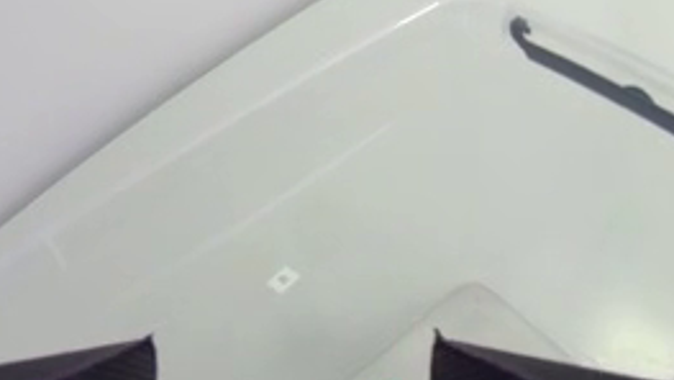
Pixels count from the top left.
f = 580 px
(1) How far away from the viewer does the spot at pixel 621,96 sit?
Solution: 210 mm
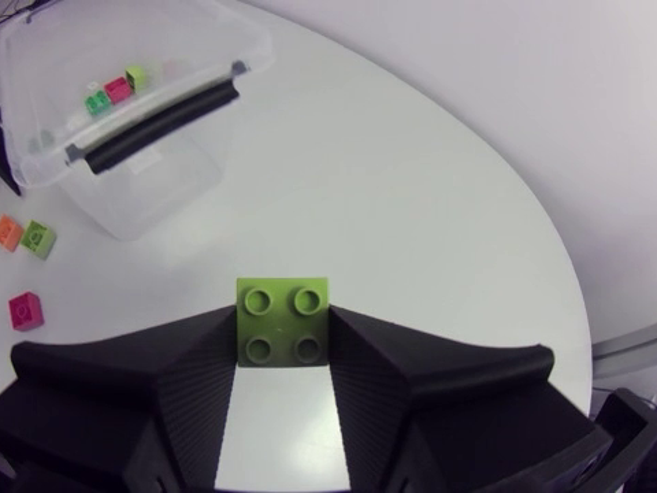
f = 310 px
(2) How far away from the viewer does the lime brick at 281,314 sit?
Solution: 97 mm
